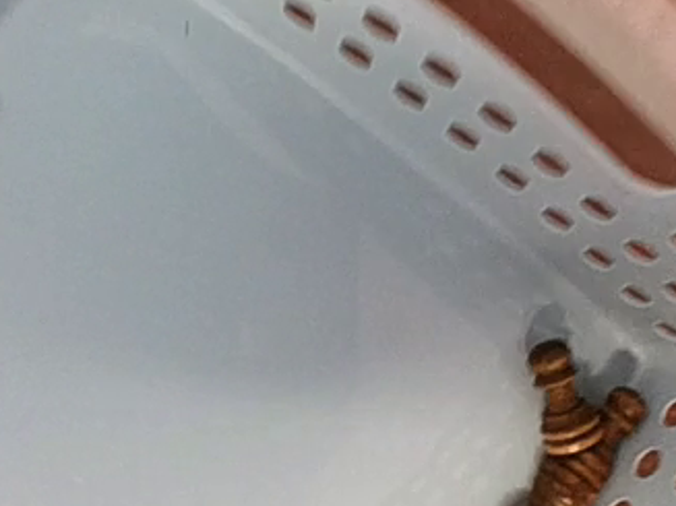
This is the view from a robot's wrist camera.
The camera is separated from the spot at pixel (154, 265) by 15.2 cm.
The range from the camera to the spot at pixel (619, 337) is 18.0 cm.
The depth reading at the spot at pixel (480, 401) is 17.1 cm.
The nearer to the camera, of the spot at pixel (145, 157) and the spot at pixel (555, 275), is the spot at pixel (145, 157).
